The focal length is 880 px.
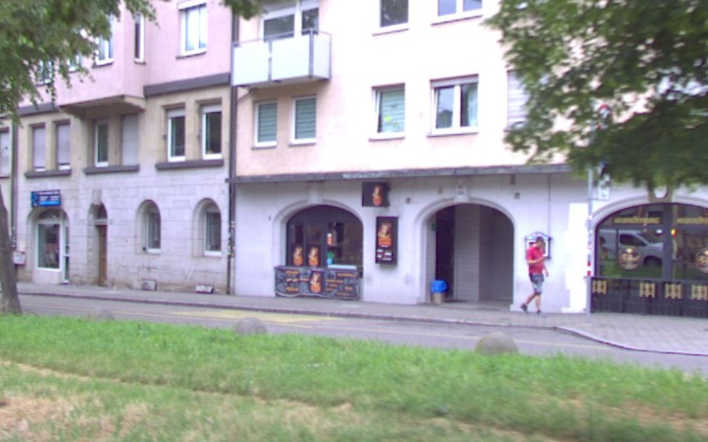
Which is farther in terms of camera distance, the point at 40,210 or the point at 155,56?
the point at 40,210

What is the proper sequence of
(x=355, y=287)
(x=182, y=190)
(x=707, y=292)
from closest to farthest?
(x=707, y=292) < (x=355, y=287) < (x=182, y=190)

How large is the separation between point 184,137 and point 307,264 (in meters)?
8.39

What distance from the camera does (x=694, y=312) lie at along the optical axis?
705 inches

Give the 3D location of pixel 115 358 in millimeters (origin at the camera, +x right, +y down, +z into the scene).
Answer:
(-2523, 1408, 9142)

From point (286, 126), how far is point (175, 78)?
5.50 meters

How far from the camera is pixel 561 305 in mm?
19659

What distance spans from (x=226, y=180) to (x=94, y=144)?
7.82 meters

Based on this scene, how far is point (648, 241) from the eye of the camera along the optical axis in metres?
22.6

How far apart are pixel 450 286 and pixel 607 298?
5.04 m

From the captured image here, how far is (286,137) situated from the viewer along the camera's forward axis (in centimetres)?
2525

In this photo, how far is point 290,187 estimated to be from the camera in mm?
25149

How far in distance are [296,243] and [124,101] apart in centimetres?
877

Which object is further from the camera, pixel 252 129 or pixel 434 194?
pixel 252 129

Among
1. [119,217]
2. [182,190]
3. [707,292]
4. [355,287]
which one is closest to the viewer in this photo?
[707,292]

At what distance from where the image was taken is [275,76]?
24400 mm

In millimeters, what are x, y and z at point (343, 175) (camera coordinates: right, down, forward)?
(-286, -1145, 23087)

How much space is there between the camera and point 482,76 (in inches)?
830

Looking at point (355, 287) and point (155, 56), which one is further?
point (155, 56)

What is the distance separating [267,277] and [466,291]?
6.03 metres

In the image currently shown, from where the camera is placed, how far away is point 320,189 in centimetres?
2424

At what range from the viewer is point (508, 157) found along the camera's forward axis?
20.5m

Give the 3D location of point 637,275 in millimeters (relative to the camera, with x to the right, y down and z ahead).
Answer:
(7288, 1383, 22794)
